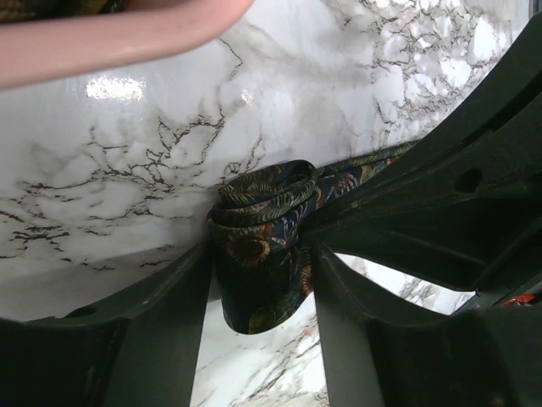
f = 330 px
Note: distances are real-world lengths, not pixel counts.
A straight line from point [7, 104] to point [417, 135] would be 273mm long.
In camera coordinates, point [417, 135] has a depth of 279mm.
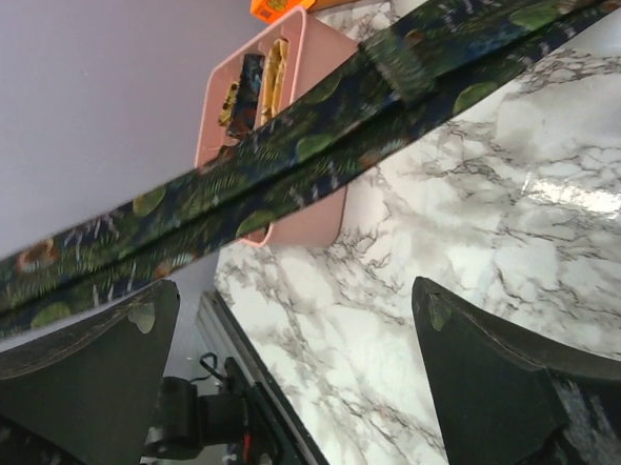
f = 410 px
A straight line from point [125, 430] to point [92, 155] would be 620mm long.
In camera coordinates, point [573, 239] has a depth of 236mm.
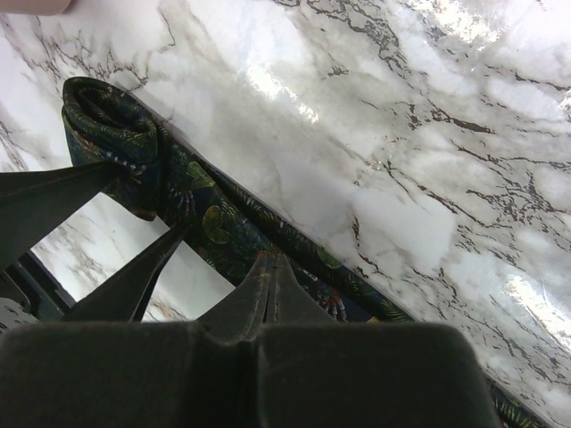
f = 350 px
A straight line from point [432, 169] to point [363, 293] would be 62mm long.
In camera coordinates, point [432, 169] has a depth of 129mm.
